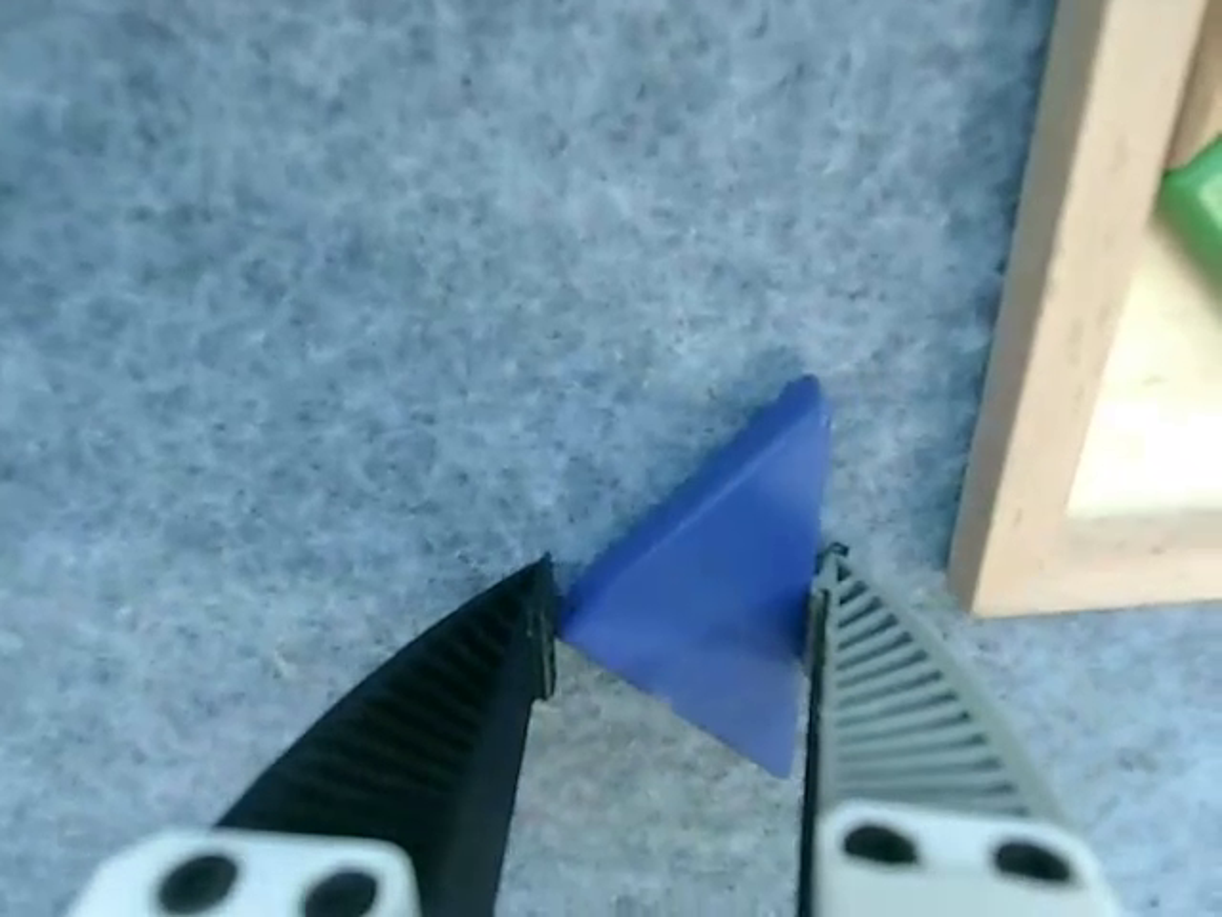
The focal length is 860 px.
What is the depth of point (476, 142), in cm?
8.7
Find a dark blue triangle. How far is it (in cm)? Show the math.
Pixel: (690, 610)
Edges: (605, 552), (812, 578)
Size in the image = sqrt((812 - 605)**2 + (578 - 552)**2) = 209 px
Physical size ~ 2.7 cm
Distance = focal length * physical size / size in the image = 860 * 2.7 / 209 = 11.1 cm
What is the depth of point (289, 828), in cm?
8.0
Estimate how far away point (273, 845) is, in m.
0.075
